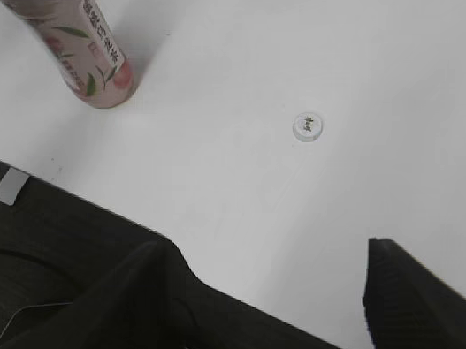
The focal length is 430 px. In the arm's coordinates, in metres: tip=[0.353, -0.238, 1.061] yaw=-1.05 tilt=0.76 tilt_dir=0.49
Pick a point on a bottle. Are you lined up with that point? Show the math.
Bottle: at (64, 17)
Spot straight below the gripper: (249, 326)
Gap right in the picture ≈ -0.148 m
Gap up in the picture ≈ 0.216 m
Picture right, in the arm's axes = (cos(yaw), sin(yaw)) = (cos(-1.05), sin(-1.05)) = (0.498, -0.867)
Picture up, in the arm's axes = (-sin(yaw), cos(yaw)) = (0.867, 0.498)
Move = gap right × picture right + gap up × picture up = -0.148 × (0.498, -0.867) + 0.216 × (0.867, 0.498) = (0.114, 0.236) m
New position = tip + move = (0.353, -0.238) + (0.114, 0.236) = (0.467, -0.002) m
Length of the move = √(0.114² + 0.236²) = 0.262 m
Lined up (within 0.02 m)? 0.262 ≥ 0.02, so no
